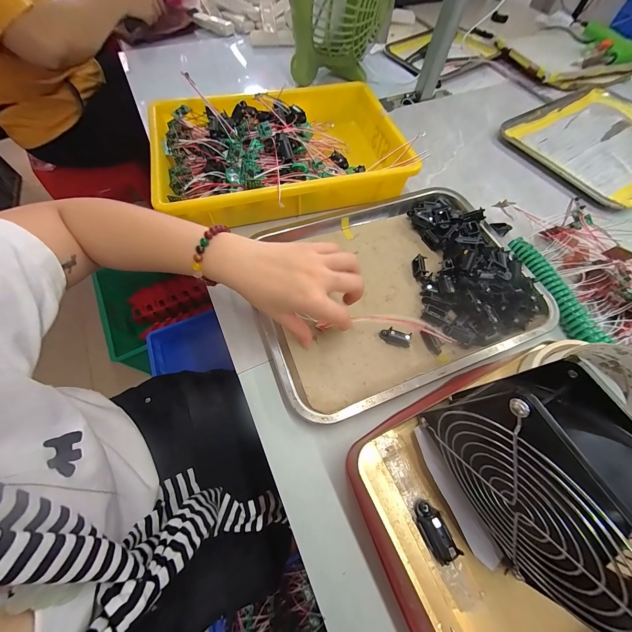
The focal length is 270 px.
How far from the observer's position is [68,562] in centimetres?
17.3

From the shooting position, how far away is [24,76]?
0.578 m

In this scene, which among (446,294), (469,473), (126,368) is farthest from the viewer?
(126,368)

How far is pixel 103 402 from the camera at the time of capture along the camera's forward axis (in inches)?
13.25

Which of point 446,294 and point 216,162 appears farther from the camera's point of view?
point 216,162

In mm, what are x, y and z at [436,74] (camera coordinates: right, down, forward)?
(247, -493, 543)

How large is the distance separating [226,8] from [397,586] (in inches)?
44.99

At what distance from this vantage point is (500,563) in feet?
0.611

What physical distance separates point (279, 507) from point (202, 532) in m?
0.127

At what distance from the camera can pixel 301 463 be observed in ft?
0.879

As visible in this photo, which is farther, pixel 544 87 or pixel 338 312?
pixel 544 87

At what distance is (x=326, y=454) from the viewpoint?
0.884ft

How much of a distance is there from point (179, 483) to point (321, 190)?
437 mm

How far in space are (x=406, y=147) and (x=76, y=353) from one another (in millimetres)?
976

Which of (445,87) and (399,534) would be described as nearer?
(399,534)

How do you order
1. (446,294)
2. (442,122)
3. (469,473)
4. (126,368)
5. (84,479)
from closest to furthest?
(469,473) → (84,479) → (446,294) → (442,122) → (126,368)

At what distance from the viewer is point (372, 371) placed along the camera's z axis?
30.7 cm

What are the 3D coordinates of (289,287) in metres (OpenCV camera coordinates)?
(-0.024, -0.026, 0.243)

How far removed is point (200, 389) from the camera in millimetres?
454

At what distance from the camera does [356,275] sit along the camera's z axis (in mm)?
260

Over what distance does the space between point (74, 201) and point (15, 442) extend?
228 mm

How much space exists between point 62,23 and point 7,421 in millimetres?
689

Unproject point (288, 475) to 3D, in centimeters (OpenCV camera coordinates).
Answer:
(-2.7, 15.9, 26.5)
